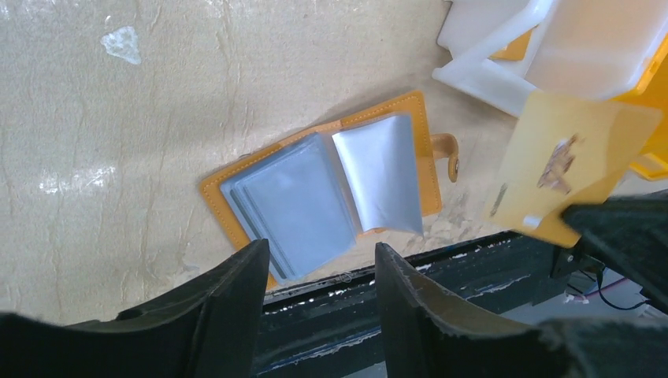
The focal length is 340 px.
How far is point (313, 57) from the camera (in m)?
0.208
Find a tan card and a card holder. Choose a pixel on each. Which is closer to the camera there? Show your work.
Tan card: at (578, 138), depth ≈ 16.4 cm
Card holder: at (432, 146), depth ≈ 26.4 cm
Compare the depths: 16.4 < 26.4
Closer: tan card
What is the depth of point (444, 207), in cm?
31.3
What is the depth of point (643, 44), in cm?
21.1
